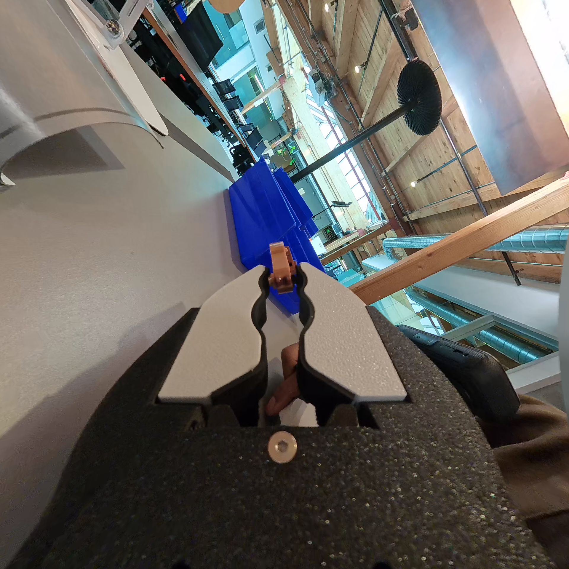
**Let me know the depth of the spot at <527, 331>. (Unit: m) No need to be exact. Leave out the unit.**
2.43

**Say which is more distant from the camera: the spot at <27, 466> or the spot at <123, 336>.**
spot at <123, 336>

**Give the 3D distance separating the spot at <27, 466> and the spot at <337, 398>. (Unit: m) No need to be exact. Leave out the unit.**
0.10

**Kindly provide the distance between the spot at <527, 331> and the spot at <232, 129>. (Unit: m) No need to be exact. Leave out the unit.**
3.67

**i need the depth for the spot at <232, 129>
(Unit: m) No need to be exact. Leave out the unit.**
2.49

